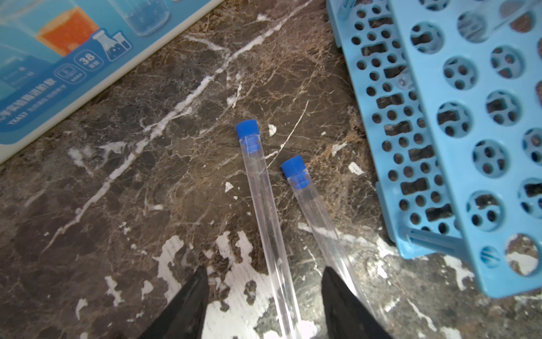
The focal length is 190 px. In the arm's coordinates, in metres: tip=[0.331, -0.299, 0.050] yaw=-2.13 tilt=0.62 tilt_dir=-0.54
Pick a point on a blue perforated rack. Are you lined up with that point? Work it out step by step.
Blue perforated rack: at (411, 186)
Spot straight below the gripper: (263, 256)
Gap right in the picture ~ 0.104 m
Gap up in the picture ~ 0.044 m
Picture right, in the arm's axes = (cos(yaw), sin(yaw)) = (cos(-2.13), sin(-2.13)) = (-0.531, -0.848)
Picture up, in the arm's axes = (-sin(yaw), cos(yaw)) = (0.848, -0.531)
Move = gap right * picture right + gap up * picture up = 0.104 * (-0.531, -0.848) + 0.044 * (0.848, -0.531) = (-0.018, -0.112) m
Target = tip + move = (0.331, -0.299) + (-0.018, -0.112) = (0.313, -0.411) m
Distance to move = sqrt((-0.018)**2 + (-0.112)**2) = 0.113 m
Lined up (within 0.02 m)? 0.113 >= 0.02, so no
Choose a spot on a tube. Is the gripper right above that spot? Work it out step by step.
Tube: at (247, 128)
Spot straight below the gripper: (263, 256)
Gap right in the picture ~ -0.011 m
Gap up in the picture ~ 0.082 m
Picture right, in the arm's axes = (cos(yaw), sin(yaw)) = (cos(-2.13), sin(-2.13)) = (-0.531, -0.848)
Picture up, in the arm's axes = (-sin(yaw), cos(yaw)) = (0.848, -0.531)
Move = gap right * picture right + gap up * picture up = -0.011 * (-0.531, -0.848) + 0.082 * (0.848, -0.531) = (0.075, -0.034) m
Target = tip + move = (0.331, -0.299) + (0.075, -0.034) = (0.406, -0.333) m
Distance to move = sqrt(0.075**2 + (-0.034)**2) = 0.082 m
Lined up (within 0.02 m)? 0.082 >= 0.02, so no
